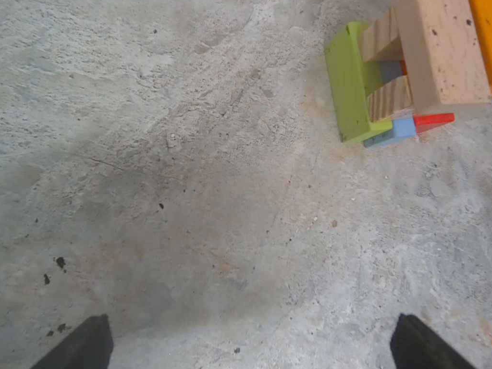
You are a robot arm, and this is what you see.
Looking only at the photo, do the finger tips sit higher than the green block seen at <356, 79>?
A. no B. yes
A.
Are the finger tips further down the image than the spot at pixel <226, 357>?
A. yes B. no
B.
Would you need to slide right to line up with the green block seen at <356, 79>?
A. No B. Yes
B.
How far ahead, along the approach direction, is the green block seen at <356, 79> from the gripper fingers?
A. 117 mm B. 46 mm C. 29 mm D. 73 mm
A.
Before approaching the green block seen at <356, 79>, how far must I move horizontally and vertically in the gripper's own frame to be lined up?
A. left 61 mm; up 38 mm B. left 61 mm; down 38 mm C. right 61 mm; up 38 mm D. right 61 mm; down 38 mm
C.
